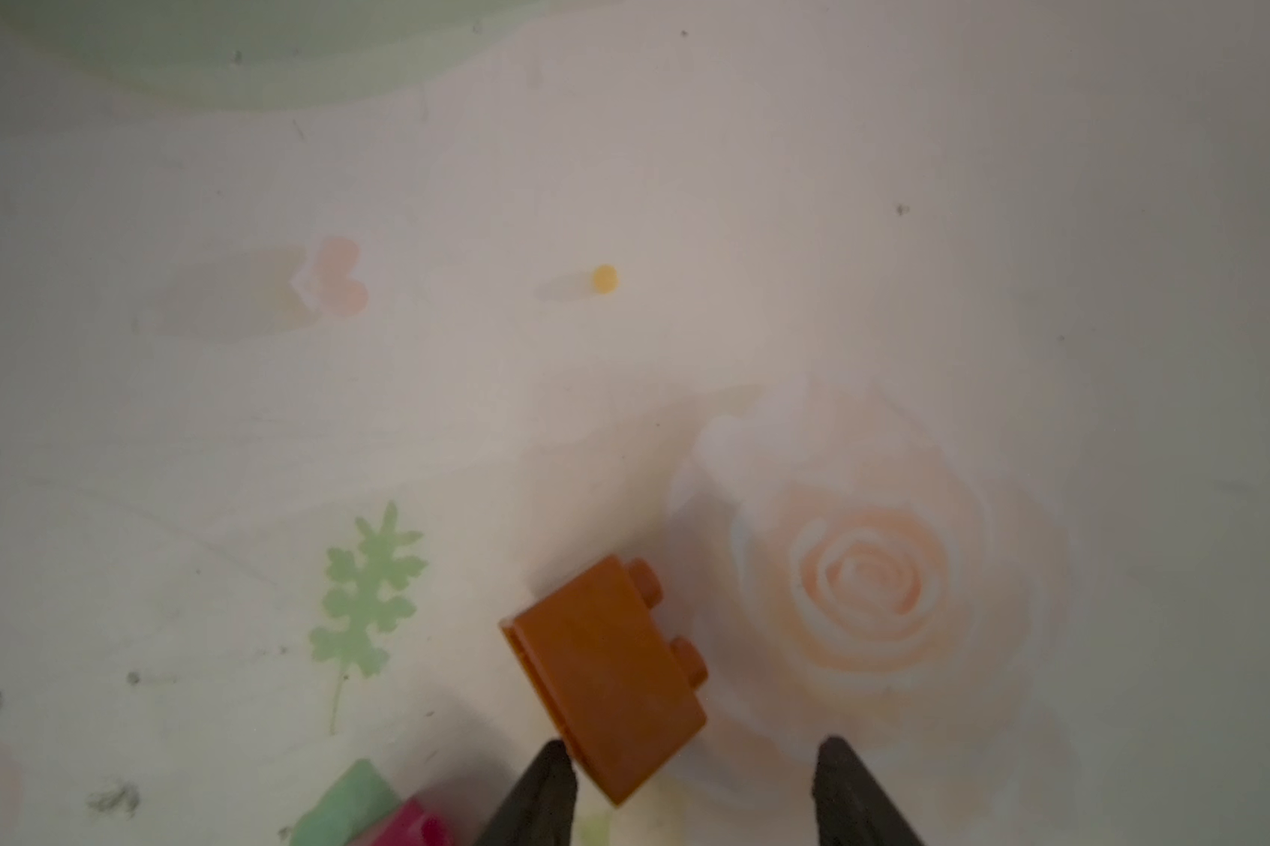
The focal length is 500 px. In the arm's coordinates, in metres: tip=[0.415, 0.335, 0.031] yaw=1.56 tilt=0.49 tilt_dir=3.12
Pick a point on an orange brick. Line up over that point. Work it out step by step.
Orange brick: at (610, 676)
Spot straight below the gripper: (696, 739)
Error right in the image ~ -0.017 m
Error up in the image ~ 0.012 m
Image right, in the arm's axes = (cos(yaw), sin(yaw)) = (cos(1.56), sin(1.56)) = (0.011, 1.000)
Image up, in the arm's axes = (-sin(yaw), cos(yaw)) = (-1.000, 0.011)
Move = error right * image right + error up * image up = -0.017 * (0.011, 1.000) + 0.012 * (-1.000, 0.011) = (-0.012, -0.017) m
Target = tip + move = (0.415, 0.335) + (-0.012, -0.017) = (0.403, 0.318) m
Length of the move = sqrt((-0.012)**2 + (-0.017)**2) = 0.021 m
Lined up before moving (within 0.02 m)? 0.021 >= 0.02, so no
